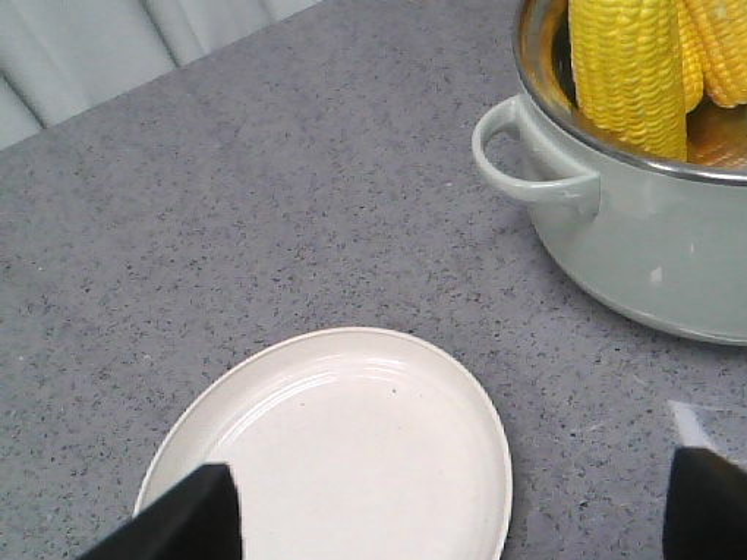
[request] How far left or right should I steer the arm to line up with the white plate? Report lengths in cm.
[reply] 4.4 cm to the left, approximately.
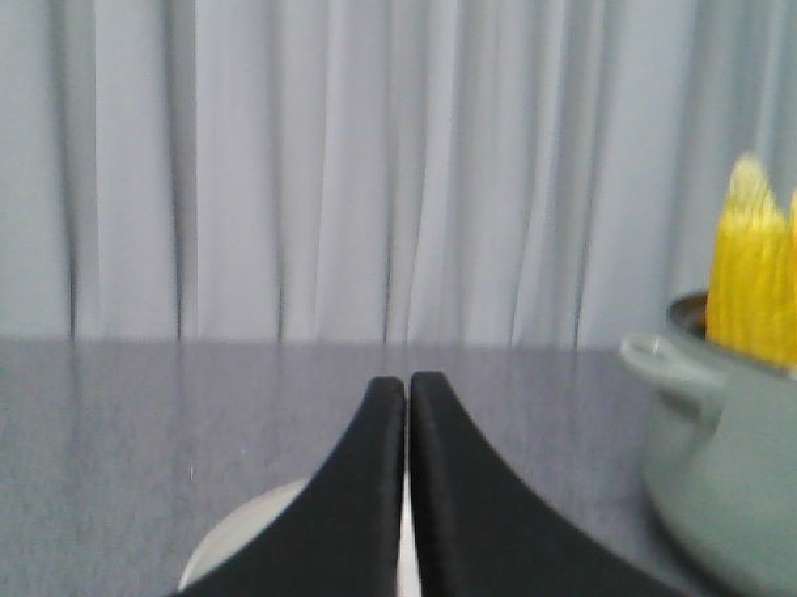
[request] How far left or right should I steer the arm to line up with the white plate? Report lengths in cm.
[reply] 8.3 cm to the left, approximately.
